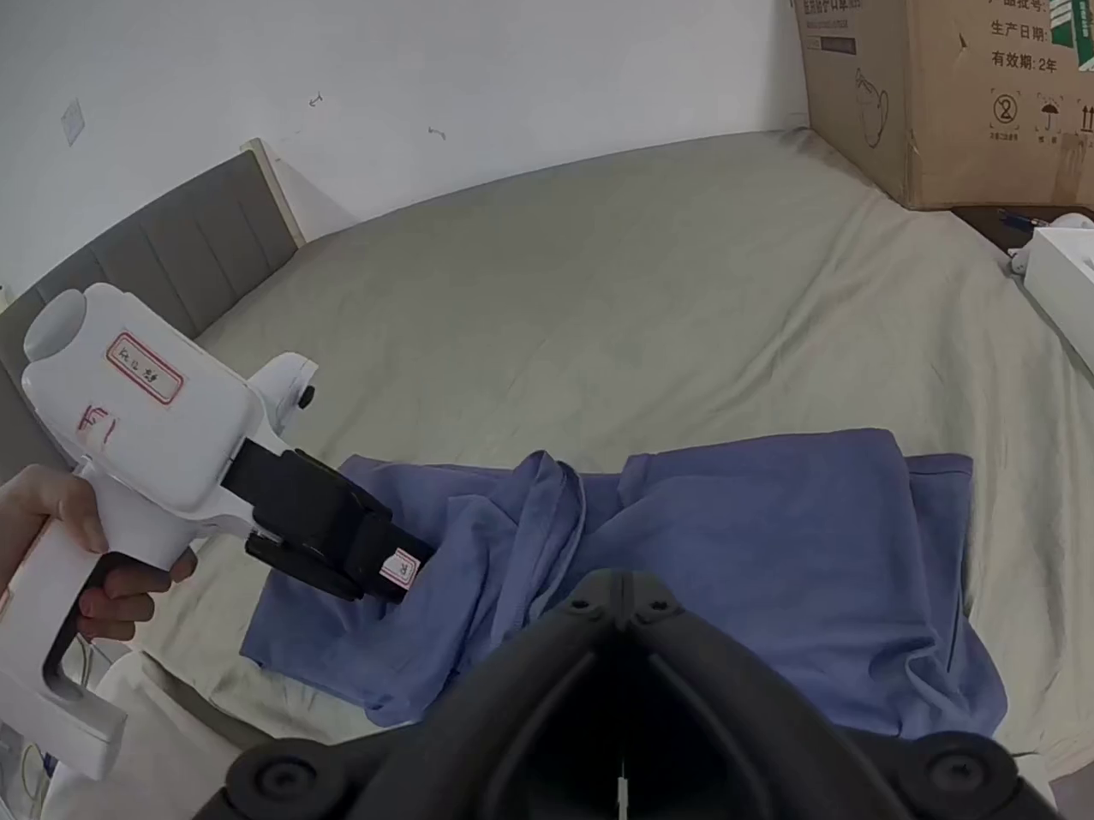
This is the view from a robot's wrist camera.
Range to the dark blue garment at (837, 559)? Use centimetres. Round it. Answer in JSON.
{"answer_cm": 20}
